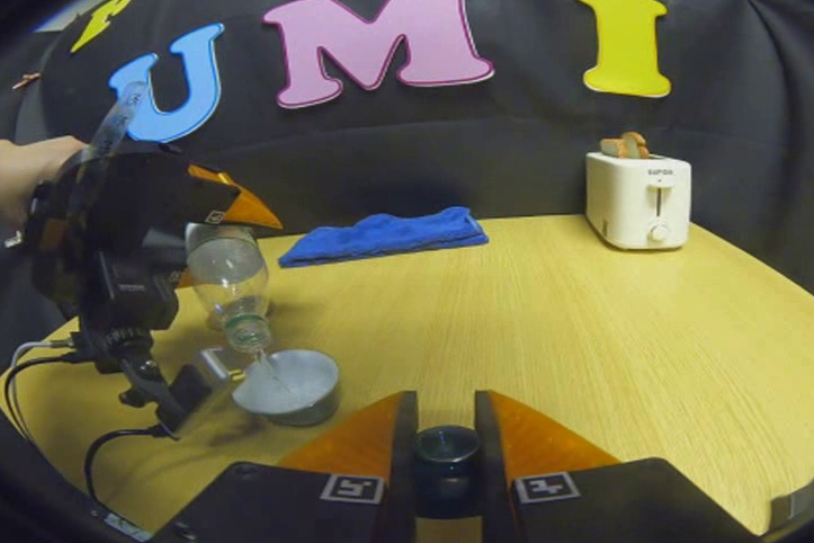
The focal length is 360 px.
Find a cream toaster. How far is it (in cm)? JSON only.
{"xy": [638, 186], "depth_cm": 45.0}
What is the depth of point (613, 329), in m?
0.329
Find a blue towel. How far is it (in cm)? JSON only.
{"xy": [383, 233], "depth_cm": 64.0}
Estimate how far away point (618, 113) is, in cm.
56.3
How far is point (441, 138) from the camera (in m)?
0.606
